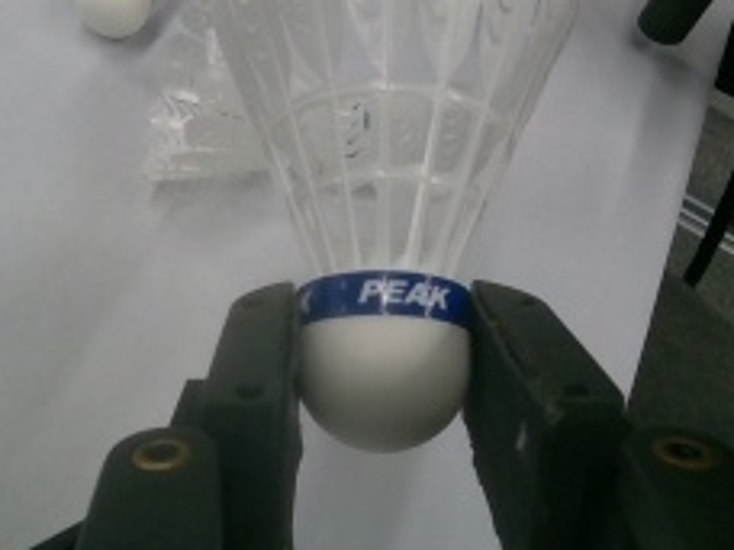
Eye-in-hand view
Q1. In terms of distance to the camera, which is greater: point x=146, y=43 or the shuttlecock at x=381, y=204?
A1. point x=146, y=43

Q2. Between the shuttlecock at x=381, y=204 and point x=542, y=162, how far is it? (in cm)
A2. 20.6 cm

Q3. For this image, determine the depth of point x=259, y=56. (in cm)
A3. 9.8 cm

Q4. What's the distance from my viewpoint to point x=655, y=529? (in cm)
A4. 6.4 cm

Q5. I want to know how far point x=664, y=493 is from the camera. (in cm)
A5. 6.6 cm

Q6. Depth estimate for point x=542, y=162, please. (in cm)
A6. 28.5 cm

